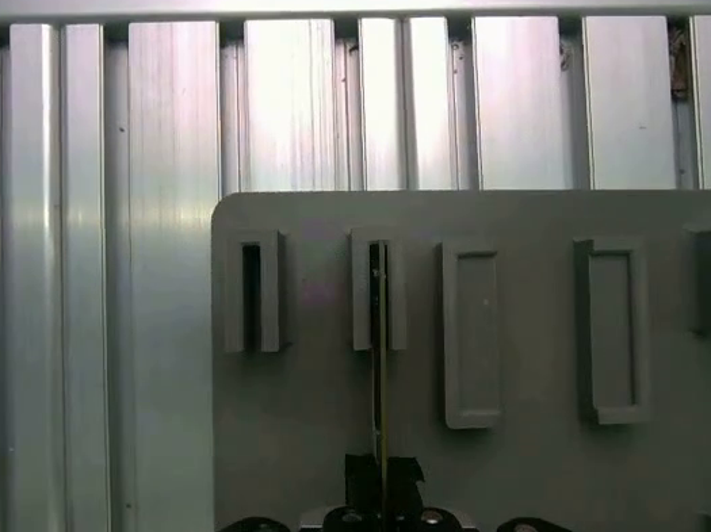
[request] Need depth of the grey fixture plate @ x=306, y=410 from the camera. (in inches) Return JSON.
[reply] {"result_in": 6.7}
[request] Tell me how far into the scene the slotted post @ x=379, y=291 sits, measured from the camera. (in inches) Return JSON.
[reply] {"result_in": 6.0}
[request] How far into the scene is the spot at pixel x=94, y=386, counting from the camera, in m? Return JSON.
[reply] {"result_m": 0.177}
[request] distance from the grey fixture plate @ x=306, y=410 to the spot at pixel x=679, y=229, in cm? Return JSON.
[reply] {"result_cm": 13.7}
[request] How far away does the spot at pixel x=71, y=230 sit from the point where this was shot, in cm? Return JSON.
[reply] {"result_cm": 17.9}
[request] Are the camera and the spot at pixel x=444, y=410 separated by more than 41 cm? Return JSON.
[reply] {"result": false}
